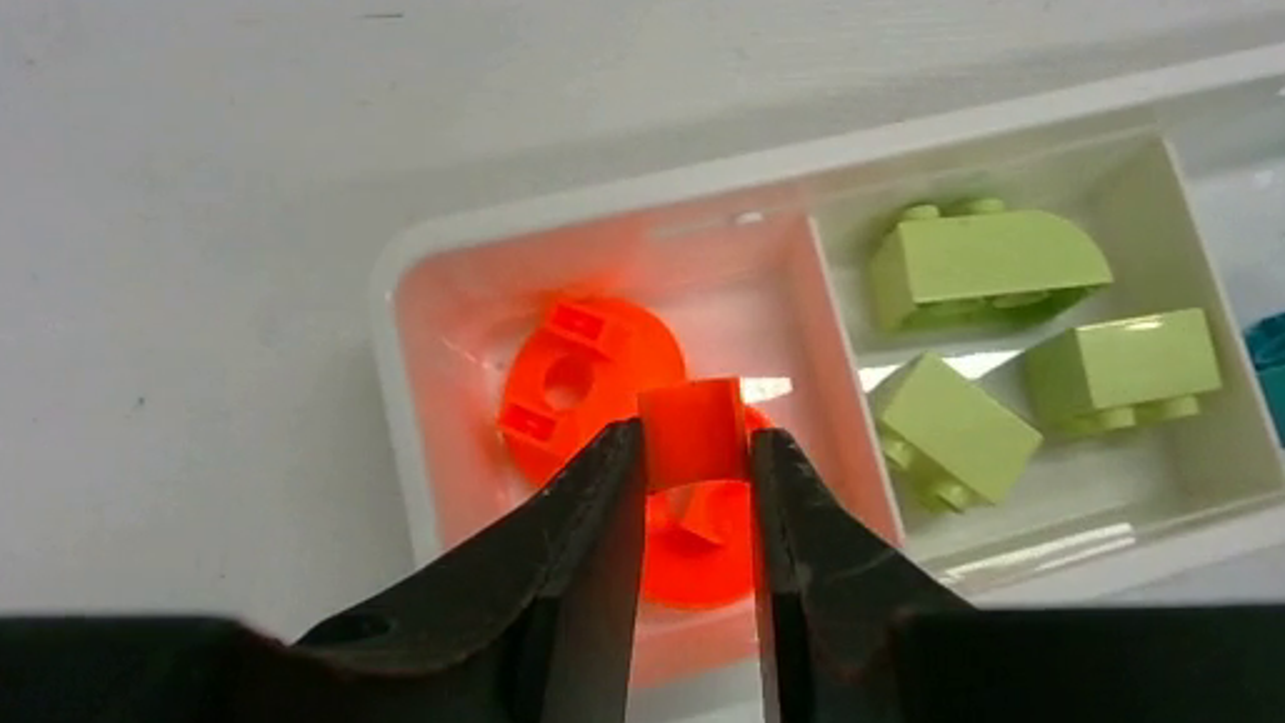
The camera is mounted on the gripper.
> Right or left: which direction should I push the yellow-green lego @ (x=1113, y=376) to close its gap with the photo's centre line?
left
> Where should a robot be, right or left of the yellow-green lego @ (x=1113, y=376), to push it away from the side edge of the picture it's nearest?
right
